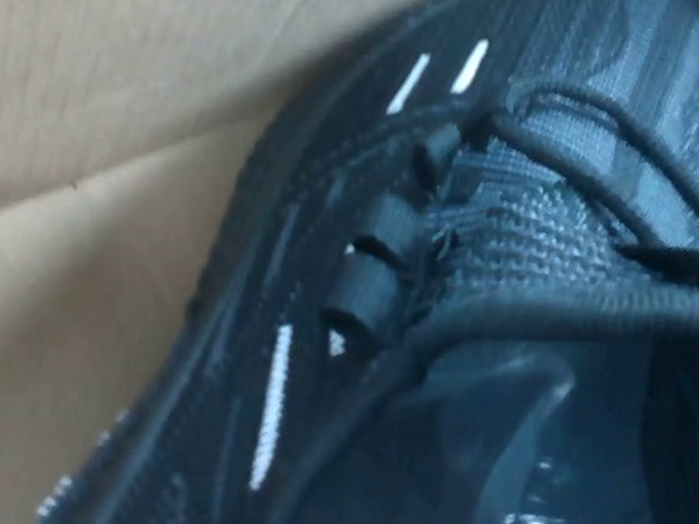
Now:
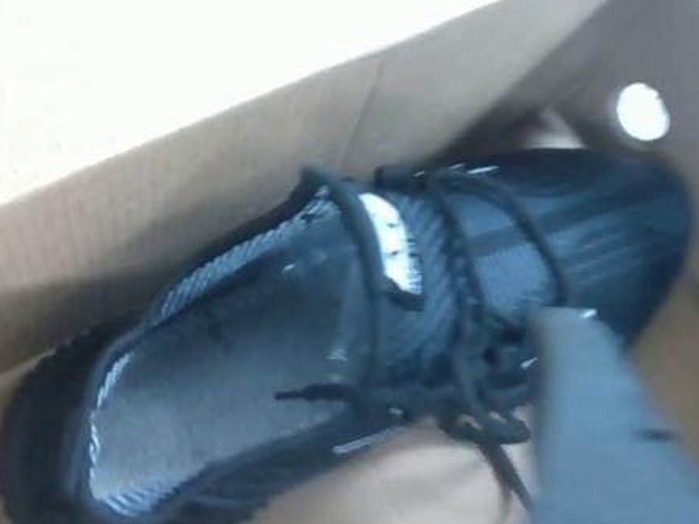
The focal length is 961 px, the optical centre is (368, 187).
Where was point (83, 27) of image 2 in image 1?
out of view
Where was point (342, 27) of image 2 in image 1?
out of view
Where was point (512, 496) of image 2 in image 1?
on the gripper
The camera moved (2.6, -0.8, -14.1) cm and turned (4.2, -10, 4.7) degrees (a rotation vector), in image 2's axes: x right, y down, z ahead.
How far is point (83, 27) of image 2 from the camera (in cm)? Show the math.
Same point in image 1: out of view, so can't triangulate
Depth by eye: about 30.0 cm
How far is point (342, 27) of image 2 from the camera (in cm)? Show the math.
Same point in image 1: out of view, so can't triangulate
Depth by eye: about 29.2 cm
